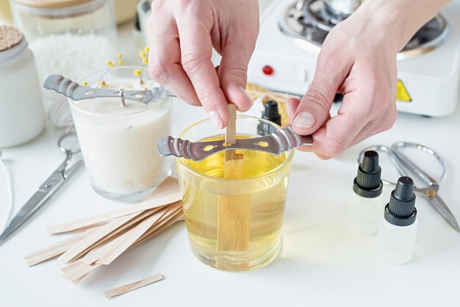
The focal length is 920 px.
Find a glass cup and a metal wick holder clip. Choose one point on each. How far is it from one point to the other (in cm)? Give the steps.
Glass cup: at (234, 200), depth ≈ 62.8 cm
Metal wick holder clip: at (212, 147), depth ≈ 61.9 cm
Gap in the image plane ≈ 3.9 cm
Depth gap = 62.8 - 61.9 = 0.9 cm
Total distance = √(gap in the image plane² + depth gap²) = √(3.9² + 0.9²) = 4.0 cm
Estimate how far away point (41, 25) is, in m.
0.906
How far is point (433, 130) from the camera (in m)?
0.816
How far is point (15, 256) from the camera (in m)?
0.680
